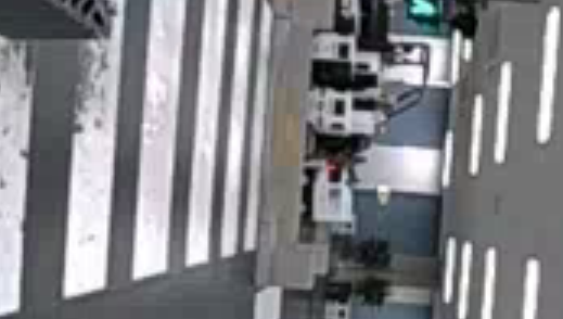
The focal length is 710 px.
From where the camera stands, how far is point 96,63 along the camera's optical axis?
9.055 ft

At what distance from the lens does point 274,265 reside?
20.584ft

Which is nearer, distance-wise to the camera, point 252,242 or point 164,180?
point 164,180

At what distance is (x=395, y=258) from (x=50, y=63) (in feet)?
25.95

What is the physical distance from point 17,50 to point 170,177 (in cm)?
155.3

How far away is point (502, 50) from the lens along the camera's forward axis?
821.5 cm

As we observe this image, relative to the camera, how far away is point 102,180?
2.83 meters

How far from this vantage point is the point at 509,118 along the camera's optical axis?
7.73m

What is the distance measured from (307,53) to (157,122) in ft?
11.42

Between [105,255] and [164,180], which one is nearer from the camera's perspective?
[105,255]

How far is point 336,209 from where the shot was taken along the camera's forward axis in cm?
829.9

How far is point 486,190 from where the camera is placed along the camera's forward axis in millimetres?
8427

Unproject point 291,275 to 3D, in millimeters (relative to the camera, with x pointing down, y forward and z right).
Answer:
(1038, 6254, 97)

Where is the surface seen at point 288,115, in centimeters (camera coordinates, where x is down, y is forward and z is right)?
(-39.2, 665.1, 8.0)

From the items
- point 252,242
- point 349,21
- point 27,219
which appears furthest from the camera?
point 349,21

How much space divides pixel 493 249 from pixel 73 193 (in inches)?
245.20

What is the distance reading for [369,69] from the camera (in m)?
8.16

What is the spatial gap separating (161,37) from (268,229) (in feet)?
10.25

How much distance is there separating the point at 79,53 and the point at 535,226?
15.709 ft

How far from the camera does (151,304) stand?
341.5 centimetres

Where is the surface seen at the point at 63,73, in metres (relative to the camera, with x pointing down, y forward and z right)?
(-0.279, 2.506, -0.718)

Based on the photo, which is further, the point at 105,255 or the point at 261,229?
the point at 261,229

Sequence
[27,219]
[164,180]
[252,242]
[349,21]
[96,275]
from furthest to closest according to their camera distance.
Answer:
[349,21] → [252,242] → [164,180] → [96,275] → [27,219]
